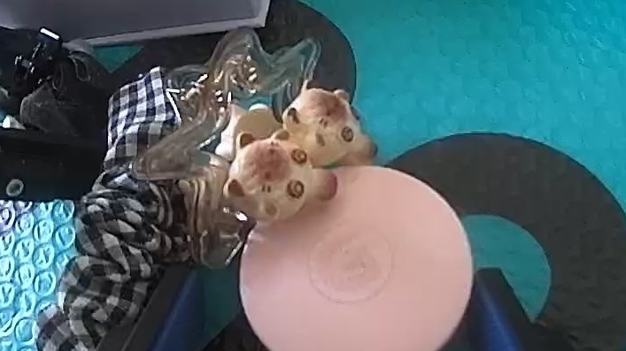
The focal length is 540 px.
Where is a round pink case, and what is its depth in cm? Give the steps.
Location: (353, 288)
Edges: (268, 348), (454, 213)
Apparent size = sqrt((454 - 268)**2 + (348 - 213)**2) = 230 px
Real size ~ 4.8 cm
Distance = focal length * real size / apparent size = 540 * 4.8 / 230 = 11.3 cm
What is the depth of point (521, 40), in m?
0.162
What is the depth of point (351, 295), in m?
0.106
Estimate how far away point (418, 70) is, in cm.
16.1
